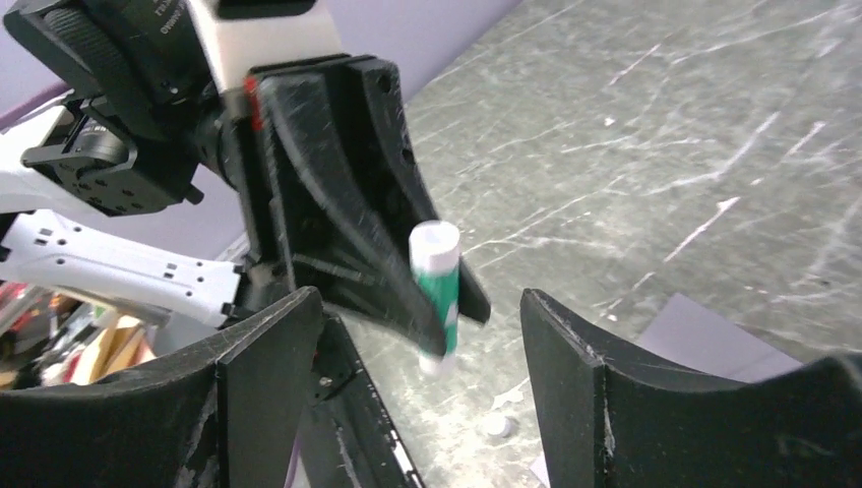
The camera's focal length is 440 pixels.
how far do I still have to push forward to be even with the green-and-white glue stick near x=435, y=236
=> ~3.1cm
